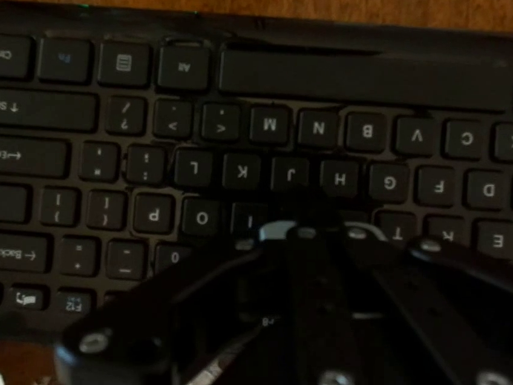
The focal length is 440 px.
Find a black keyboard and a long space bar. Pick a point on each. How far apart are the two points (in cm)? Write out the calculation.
Black keyboard: at (72, 139), depth ≈ 17.7 cm
Long space bar: at (347, 78), depth ≈ 17.2 cm
Difference across the image ≈ 11.1 cm
Depth difference = 17.7 − 17.2 = 0.5 cm
Straight-line distance = √(difference across the image² + depth difference²) = √(11.1² + 0.5²) = 11.1 cm
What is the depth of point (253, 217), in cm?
17.2
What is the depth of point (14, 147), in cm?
17.5
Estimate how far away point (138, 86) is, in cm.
17.5
